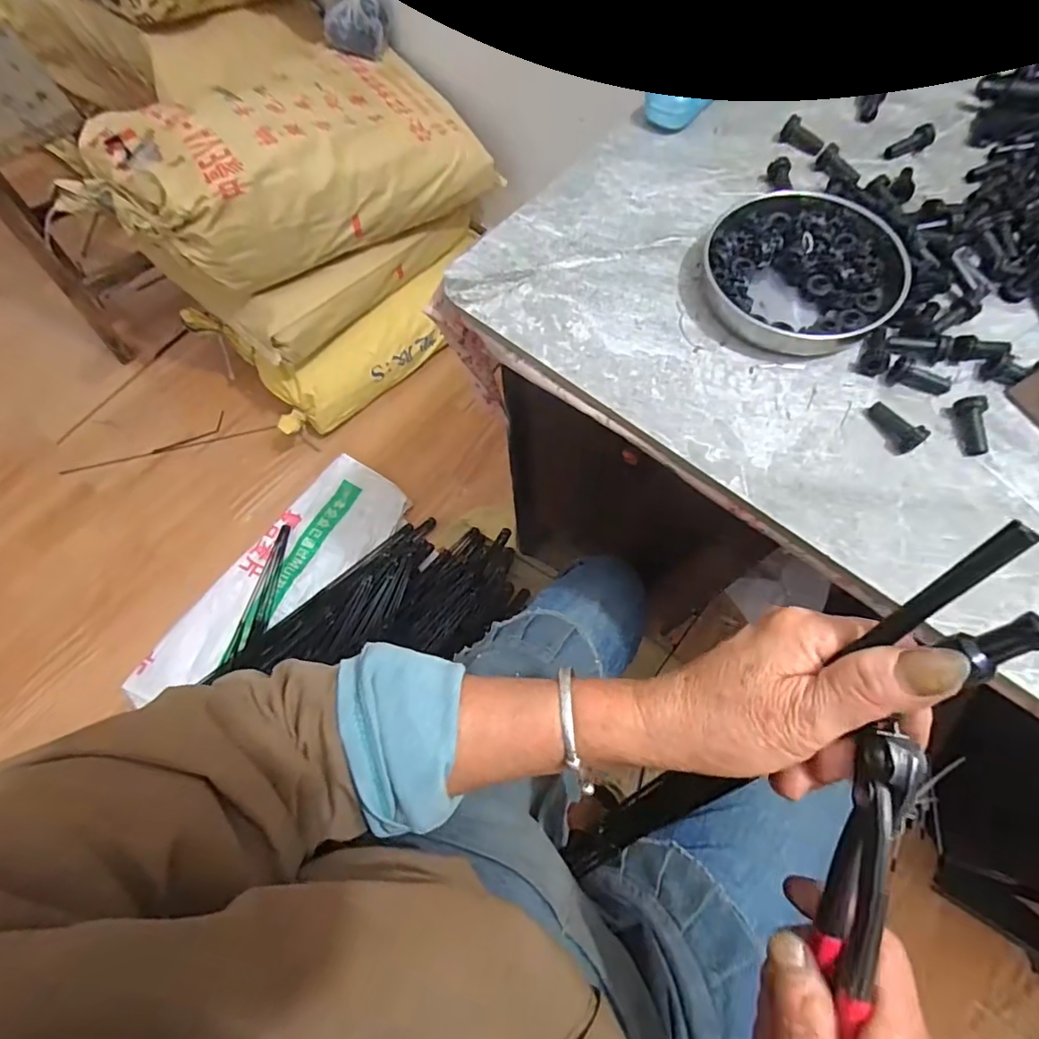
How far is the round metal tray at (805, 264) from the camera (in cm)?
40.2
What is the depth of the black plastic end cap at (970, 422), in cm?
35.3
